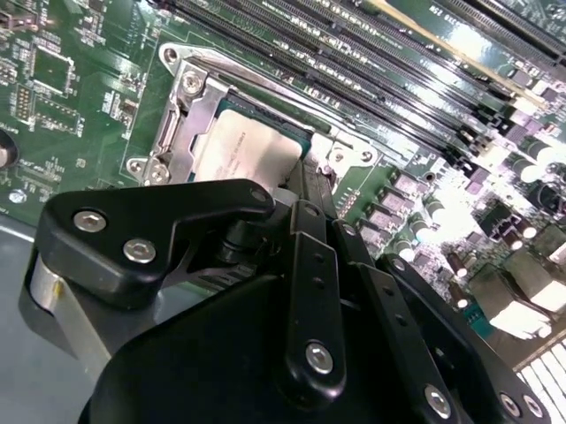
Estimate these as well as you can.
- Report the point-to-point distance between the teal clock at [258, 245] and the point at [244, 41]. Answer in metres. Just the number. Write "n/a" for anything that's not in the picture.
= n/a
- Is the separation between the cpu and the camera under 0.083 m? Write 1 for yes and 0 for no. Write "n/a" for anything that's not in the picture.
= 0
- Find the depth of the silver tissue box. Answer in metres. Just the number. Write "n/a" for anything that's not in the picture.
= n/a
